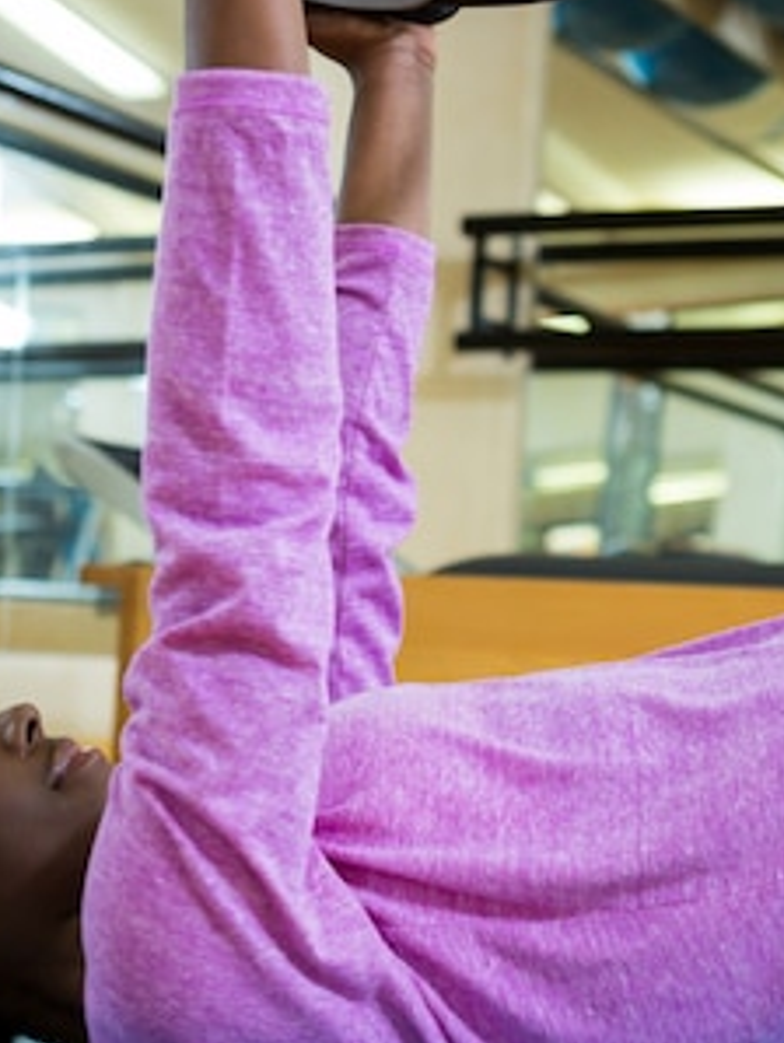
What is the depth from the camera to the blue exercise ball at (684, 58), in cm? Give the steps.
Edge pixels: (620, 52), (766, 79)
Physical size parallel to the image plane ~ 38.1 cm
Size in the image = sqrt((766 - 620)**2 + (79 - 52)**2) = 148 px
Focal length ~ 2100 px
Distance from the camera = focal length * physical size / size in the image = 2100 * 38.1 / 148 = 540.6 cm
